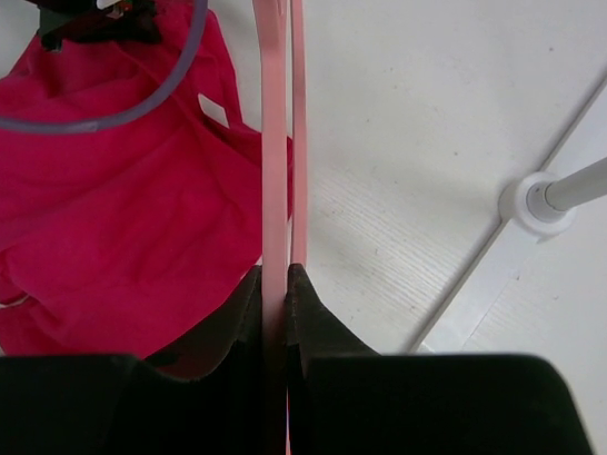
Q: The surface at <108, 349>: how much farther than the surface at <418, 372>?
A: Approx. 30.3 centimetres
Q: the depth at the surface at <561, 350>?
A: Approx. 38.3 centimetres
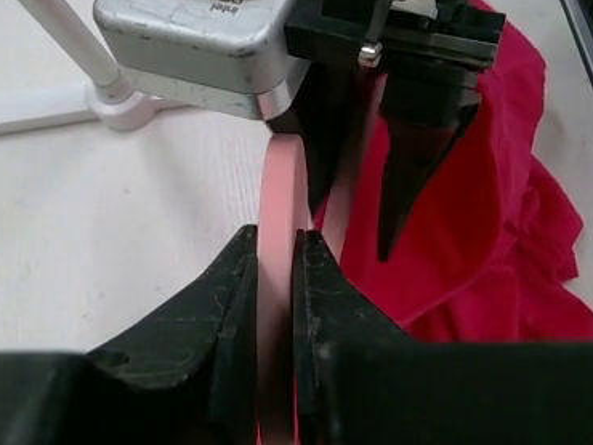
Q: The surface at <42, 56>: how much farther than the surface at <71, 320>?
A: Approx. 8.9 centimetres
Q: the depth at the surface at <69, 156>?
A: Approx. 52.9 centimetres
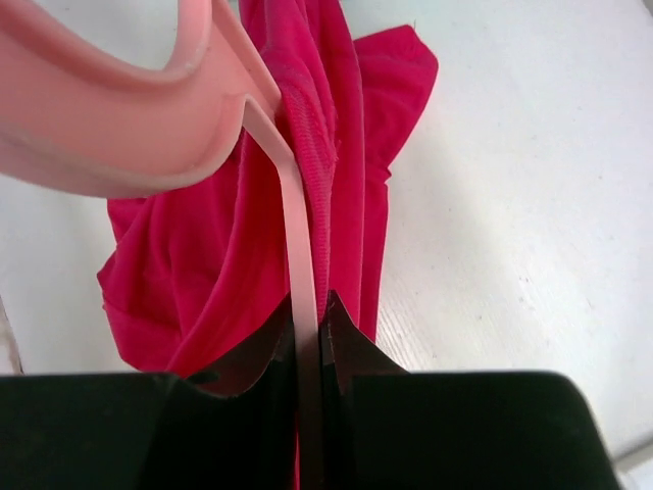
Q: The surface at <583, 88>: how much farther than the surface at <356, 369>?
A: Approx. 33.9 centimetres
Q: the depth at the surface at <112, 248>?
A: Approx. 32.0 centimetres
